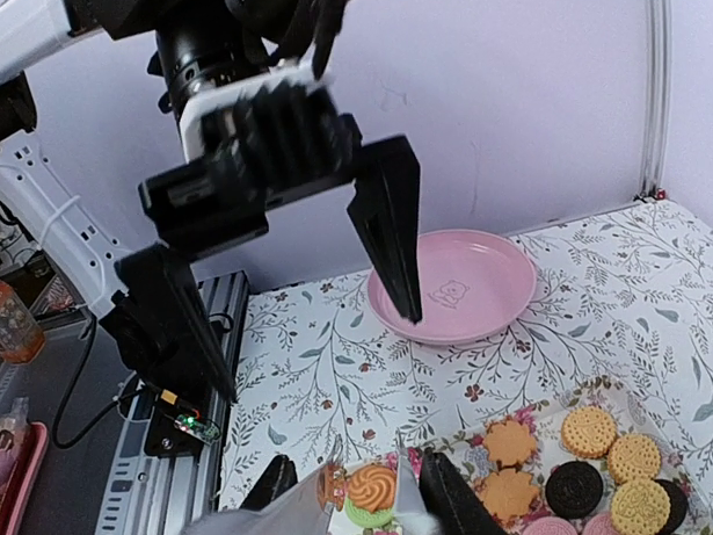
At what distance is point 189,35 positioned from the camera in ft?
0.537

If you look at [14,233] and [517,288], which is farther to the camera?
[14,233]

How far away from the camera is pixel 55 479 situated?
1.067 ft

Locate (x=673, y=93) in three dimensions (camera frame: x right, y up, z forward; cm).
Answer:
(51.0, 28.0, 45.1)

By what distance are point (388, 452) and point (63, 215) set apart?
0.361 meters

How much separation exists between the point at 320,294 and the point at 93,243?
0.292 meters

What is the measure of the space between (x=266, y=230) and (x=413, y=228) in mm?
77

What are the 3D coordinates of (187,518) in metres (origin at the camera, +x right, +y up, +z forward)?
(-0.153, -0.227, 0.286)

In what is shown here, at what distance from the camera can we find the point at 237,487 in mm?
310

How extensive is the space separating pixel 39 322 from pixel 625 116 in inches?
45.51

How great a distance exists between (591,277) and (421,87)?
12.77 inches

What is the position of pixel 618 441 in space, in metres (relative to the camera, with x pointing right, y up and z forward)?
(0.211, -0.140, 0.249)

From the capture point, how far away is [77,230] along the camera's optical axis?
296 millimetres

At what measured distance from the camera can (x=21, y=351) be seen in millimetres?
504

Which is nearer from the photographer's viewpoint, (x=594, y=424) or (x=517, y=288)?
(x=594, y=424)

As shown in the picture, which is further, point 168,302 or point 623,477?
point 623,477

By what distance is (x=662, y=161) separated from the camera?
52.8 cm

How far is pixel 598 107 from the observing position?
0.502 m

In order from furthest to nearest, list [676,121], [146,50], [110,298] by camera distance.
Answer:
[676,121], [146,50], [110,298]

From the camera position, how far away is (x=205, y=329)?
15.9 centimetres

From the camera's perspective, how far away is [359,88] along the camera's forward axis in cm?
47.4

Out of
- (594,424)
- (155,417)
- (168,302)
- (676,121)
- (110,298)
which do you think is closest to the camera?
(168,302)

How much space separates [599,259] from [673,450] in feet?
0.928
